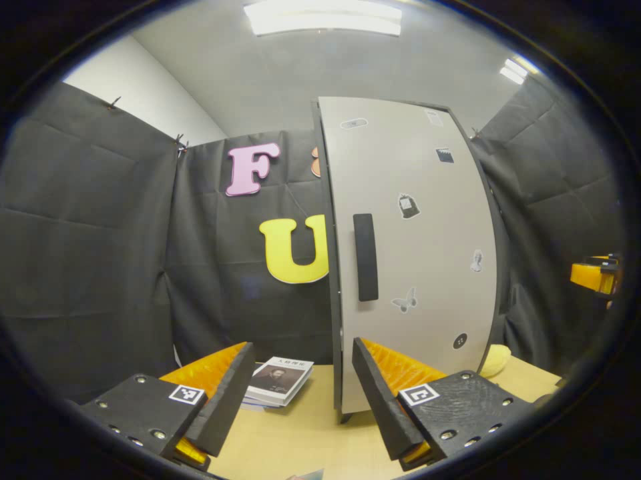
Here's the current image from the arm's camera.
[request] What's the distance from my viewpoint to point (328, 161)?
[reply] 0.425 m
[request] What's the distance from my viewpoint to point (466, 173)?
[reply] 0.405 m
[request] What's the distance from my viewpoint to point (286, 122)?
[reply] 2.466 m
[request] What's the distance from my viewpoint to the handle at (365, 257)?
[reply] 0.368 m
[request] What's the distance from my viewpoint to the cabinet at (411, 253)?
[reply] 0.384 m
